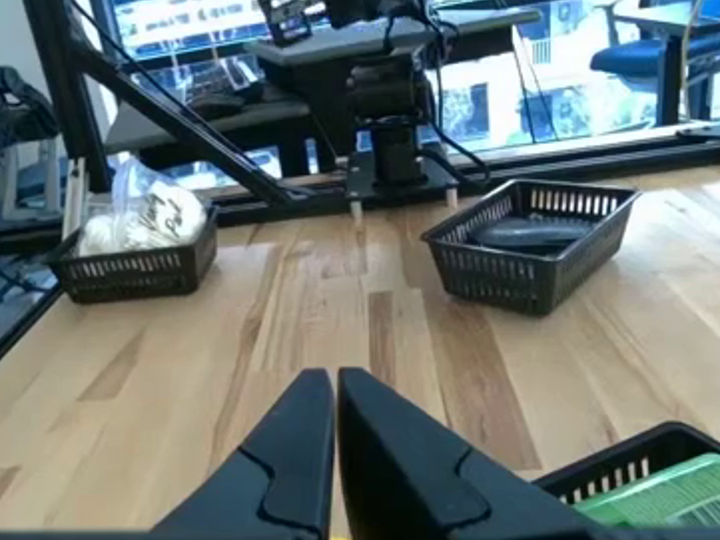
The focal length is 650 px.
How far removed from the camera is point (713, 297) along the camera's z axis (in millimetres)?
485

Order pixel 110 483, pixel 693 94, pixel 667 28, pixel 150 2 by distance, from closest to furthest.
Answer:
pixel 110 483 < pixel 667 28 < pixel 693 94 < pixel 150 2

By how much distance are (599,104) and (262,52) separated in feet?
8.724

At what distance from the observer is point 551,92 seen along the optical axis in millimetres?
3547

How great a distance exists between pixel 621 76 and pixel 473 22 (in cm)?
248.0

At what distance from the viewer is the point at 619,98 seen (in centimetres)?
350.0

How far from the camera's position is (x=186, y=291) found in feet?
1.952

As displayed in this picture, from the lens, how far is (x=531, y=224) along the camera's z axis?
561mm

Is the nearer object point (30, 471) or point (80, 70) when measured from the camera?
point (30, 471)

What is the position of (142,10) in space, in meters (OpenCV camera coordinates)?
(-1.172, -1.397, 3.383)

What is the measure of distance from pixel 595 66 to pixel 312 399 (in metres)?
3.734

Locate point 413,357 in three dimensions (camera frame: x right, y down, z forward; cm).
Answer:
(3.6, 6.1, 45.5)

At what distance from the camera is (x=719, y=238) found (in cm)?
57.5

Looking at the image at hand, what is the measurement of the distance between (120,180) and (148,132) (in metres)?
0.445

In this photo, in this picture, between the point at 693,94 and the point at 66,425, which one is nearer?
the point at 66,425

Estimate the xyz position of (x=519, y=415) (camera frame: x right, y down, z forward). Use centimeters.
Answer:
(9.0, 8.4, 38.4)

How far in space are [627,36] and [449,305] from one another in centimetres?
333.5

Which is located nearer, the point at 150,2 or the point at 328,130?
the point at 328,130

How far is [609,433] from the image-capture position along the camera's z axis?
36.2cm

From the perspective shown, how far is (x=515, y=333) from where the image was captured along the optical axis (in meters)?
0.469

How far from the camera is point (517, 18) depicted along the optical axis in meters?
1.163

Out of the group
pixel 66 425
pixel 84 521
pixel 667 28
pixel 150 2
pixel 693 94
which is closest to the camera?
pixel 84 521
